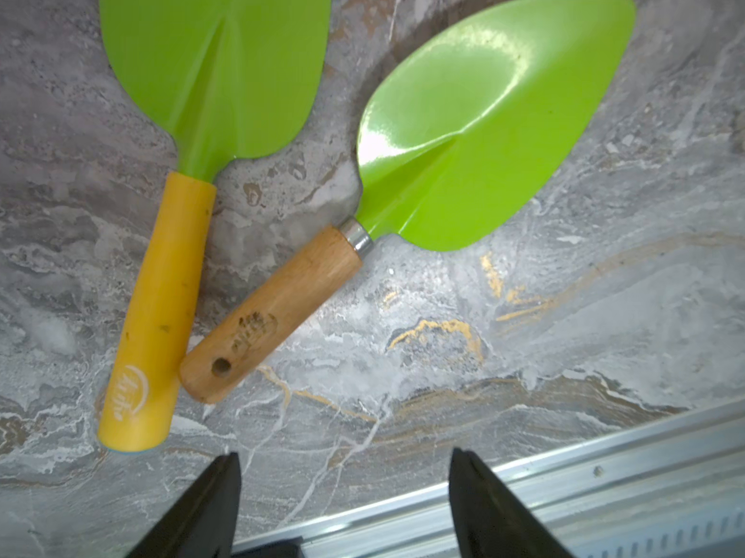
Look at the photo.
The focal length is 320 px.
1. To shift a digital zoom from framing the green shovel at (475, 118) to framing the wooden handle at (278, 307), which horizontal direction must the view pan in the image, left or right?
left
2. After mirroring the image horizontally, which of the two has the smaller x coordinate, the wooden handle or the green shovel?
the green shovel
